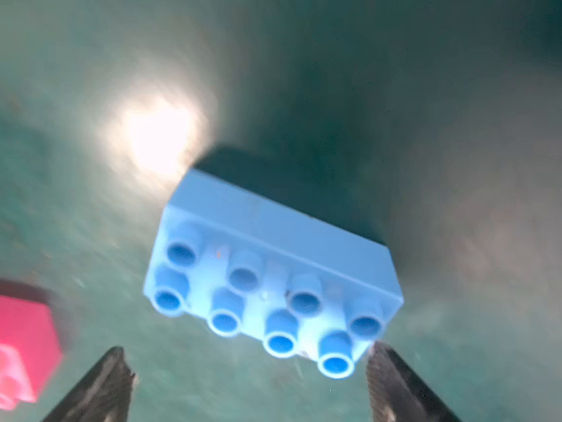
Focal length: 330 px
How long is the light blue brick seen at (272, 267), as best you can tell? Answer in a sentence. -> It comes to about 6.5 cm.
